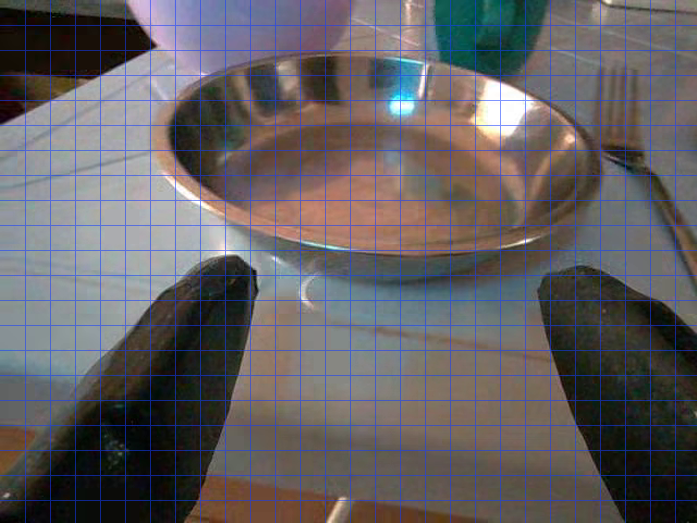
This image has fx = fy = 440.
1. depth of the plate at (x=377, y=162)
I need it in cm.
Somewhere near 20.3 cm.
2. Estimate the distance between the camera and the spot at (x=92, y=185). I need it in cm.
Depth: 17.9 cm.
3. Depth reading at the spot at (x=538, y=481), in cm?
Maybe 10.5 cm.
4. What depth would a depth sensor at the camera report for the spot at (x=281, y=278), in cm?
It's roughly 14.6 cm from the lens.
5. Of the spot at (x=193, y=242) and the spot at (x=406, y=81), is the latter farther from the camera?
Yes
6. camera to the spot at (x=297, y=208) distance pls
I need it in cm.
I'd say 17.7 cm.
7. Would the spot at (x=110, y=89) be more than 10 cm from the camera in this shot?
Yes
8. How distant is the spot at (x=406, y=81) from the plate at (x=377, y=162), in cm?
Just about 5.2 cm.
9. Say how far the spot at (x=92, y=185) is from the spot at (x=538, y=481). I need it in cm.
Best guess: 18.5 cm.
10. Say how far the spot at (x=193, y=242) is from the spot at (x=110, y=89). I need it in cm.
It's about 15.5 cm.
